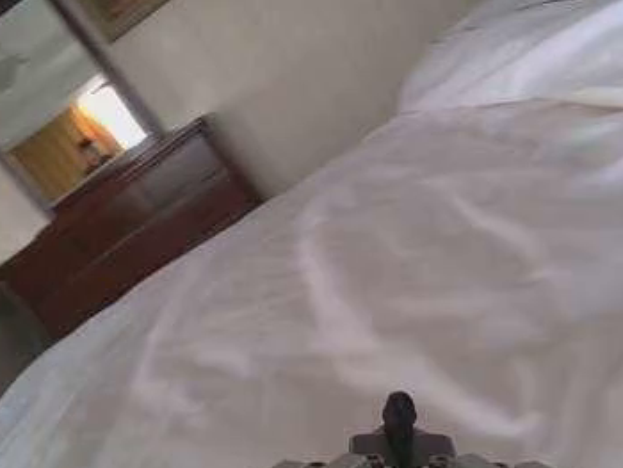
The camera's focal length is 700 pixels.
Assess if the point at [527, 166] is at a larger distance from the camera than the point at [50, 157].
no
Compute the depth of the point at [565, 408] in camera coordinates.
roughly 32.9 cm
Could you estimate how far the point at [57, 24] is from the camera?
roughly 327.6 cm
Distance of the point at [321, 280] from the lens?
roughly 72.2 cm
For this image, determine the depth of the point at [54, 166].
roughly 338.8 cm
